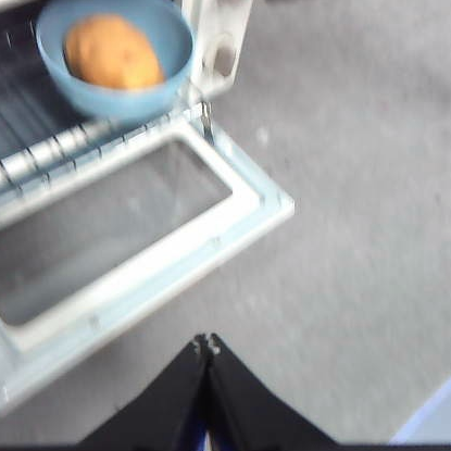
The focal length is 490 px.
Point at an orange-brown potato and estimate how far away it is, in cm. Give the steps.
Location: (109, 53)
Edges: (64, 51), (153, 51)
Span in pixels = 153 - 64 = 89 px
Physical span ≈ 7.1 cm
Distance = focal length · physical span / span in pixels = 490 · 7.1 / 89 = 39.1 cm
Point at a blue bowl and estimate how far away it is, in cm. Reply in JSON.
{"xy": [150, 11], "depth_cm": 40.6}
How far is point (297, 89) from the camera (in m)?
0.591
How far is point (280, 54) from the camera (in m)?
0.617
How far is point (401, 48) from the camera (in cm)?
65.3
